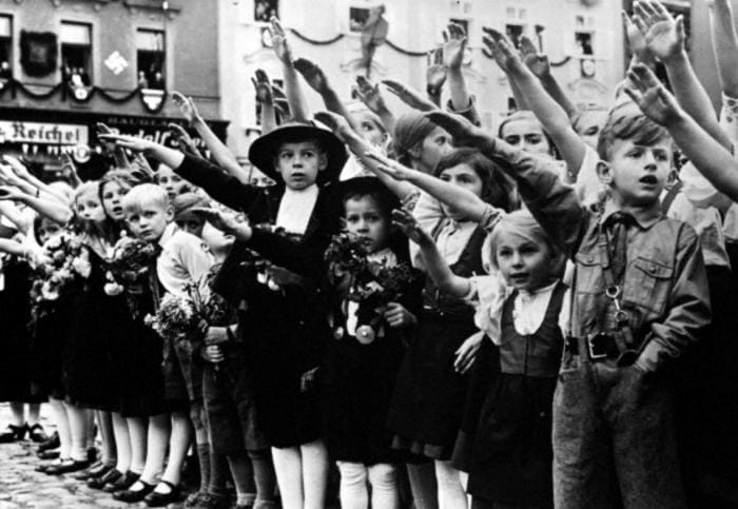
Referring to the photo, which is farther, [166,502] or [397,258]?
[166,502]

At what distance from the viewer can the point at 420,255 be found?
17.5 feet

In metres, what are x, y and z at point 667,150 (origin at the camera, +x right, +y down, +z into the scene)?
(1.02, -0.36, 3.96)

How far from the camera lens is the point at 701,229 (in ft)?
13.6

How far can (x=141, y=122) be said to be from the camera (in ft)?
93.3

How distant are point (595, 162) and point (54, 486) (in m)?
5.21

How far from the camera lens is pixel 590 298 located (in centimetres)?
391

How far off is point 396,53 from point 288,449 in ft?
81.8

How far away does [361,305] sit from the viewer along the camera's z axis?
5473mm

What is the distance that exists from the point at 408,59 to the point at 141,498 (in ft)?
78.3

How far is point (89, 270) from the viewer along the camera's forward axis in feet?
26.9

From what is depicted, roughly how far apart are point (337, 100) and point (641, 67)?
114 inches

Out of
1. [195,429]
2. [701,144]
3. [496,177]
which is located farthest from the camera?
[195,429]

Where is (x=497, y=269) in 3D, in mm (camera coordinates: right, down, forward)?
(519, 60, 4688)

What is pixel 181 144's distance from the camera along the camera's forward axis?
7.31 metres

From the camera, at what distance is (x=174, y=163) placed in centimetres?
655

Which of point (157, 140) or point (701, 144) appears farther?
point (157, 140)

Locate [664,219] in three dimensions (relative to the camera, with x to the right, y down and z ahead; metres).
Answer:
(1.00, -0.12, 3.91)

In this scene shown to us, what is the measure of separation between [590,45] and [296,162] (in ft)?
88.0

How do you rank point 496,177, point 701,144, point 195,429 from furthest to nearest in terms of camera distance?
1. point 195,429
2. point 496,177
3. point 701,144

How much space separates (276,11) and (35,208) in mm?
22411

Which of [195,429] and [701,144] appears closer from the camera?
[701,144]

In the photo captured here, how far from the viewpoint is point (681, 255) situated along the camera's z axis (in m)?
3.80
